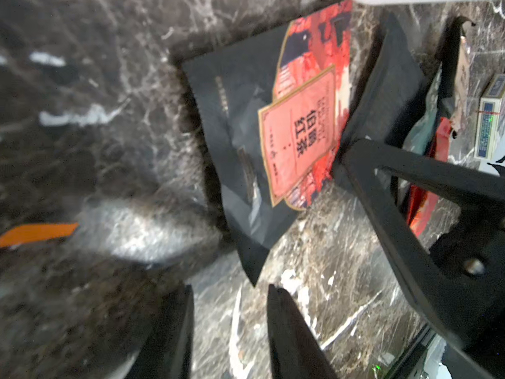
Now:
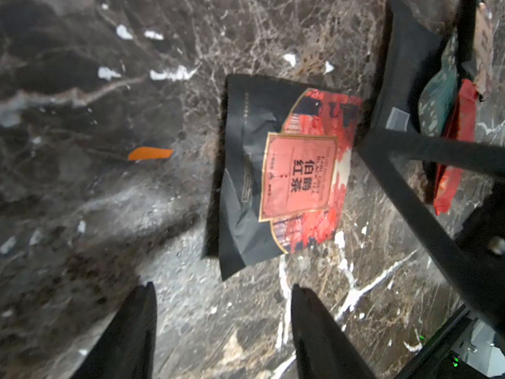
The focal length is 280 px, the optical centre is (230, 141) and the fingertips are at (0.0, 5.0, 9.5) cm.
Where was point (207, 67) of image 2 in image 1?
[138, 105]
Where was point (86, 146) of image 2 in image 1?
out of view
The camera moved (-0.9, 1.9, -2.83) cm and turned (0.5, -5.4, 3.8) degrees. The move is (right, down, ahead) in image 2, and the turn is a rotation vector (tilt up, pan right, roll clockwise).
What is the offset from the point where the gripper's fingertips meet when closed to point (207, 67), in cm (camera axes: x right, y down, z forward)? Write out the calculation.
Same point in image 1: (138, 105)
Lens distortion: small
With the camera's turn undone = (138, 105) rotated by (-0.5, 5.4, -3.8) degrees = (164, 114)
Shift in y = 114 - 67 = 47 px
Pixels from centre = 114 - 141 = -27 px
Depth = (focal length × move down - pixels from centre × move ahead) / shift = (280 × 1.9 - (-27) × (-2.83)) / 47 = (532 - 76.41) / 47 = 455.59 / 47 = 9.7 cm
Right of the camera ≈ -0.8 cm
Down from the camera ≈ -2.4 cm
Offset = (right, down, depth) - fingertips = (-0.8, -2.4, 9.7) - (0.0, 5.0, 9.5) = (-0.8, -7.4, 0.2) cm
Between the fingers? no
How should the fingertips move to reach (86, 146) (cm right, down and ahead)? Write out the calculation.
Same point in image 1: out of view, so can't triangulate
Depth ≈ 8.4 cm
Right of the camera = (x - centre x) × depth / focal length = (86 - 230) × 8.4 / 280 = -4.3 cm
Down from the camera = (y - centre y) × depth / focal length = (146 - 141) × 8.4 / 280 = 0.1 cm
Offset = (right, down, depth) - fingertips = (-4.3, 0.1, 8.4) - (0.0, 5.0, 9.5) = (-4.3, -4.9, -1.1) cm
Between the fingers? no
